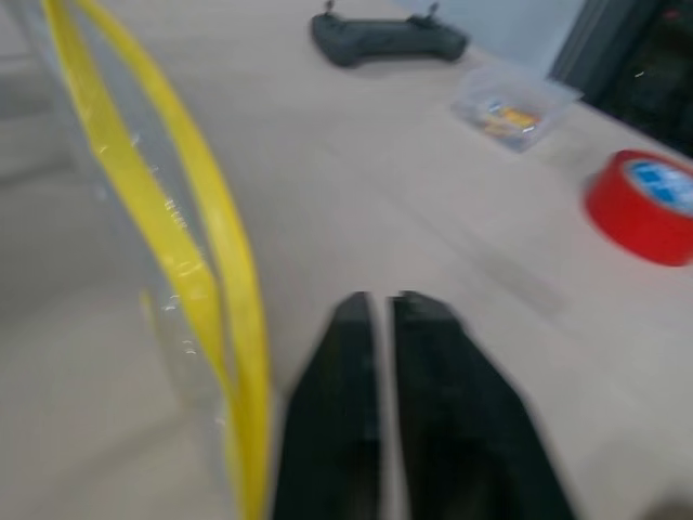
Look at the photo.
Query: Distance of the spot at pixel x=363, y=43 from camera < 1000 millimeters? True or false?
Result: True.
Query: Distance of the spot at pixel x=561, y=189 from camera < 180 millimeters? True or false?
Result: False.
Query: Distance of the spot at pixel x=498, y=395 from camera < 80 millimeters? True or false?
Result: True.
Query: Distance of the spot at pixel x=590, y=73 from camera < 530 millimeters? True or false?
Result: False.
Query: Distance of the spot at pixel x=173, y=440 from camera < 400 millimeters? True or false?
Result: True.
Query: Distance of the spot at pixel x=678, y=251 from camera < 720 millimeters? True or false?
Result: True.
